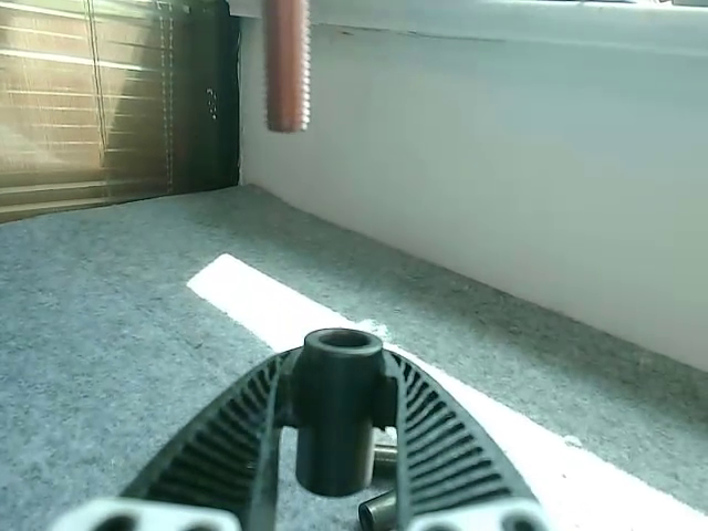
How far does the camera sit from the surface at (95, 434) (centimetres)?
29.8 centimetres
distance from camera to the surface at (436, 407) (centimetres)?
10.2 centimetres
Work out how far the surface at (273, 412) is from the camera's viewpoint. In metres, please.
0.103 metres
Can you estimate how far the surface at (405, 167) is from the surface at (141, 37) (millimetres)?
389 millimetres
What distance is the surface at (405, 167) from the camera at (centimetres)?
58.2 centimetres
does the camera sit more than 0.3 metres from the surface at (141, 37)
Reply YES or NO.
YES
